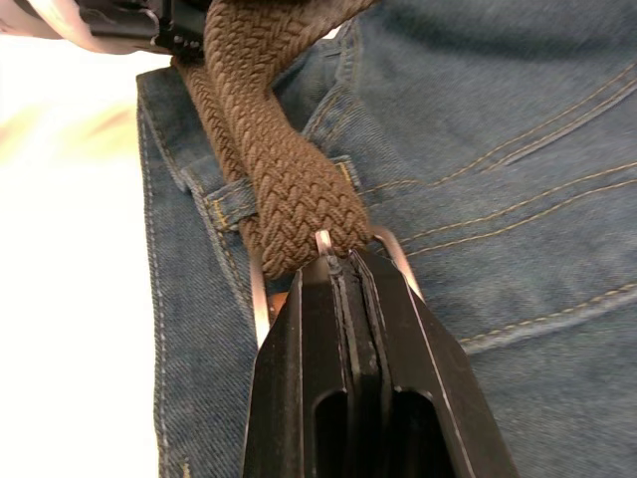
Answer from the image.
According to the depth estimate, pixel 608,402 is 9.8cm from the camera.
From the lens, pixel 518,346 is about 10.7cm away.
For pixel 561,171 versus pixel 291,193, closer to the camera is pixel 291,193.
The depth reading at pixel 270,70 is 12.9cm.
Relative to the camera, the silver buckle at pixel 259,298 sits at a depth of 9.5cm.
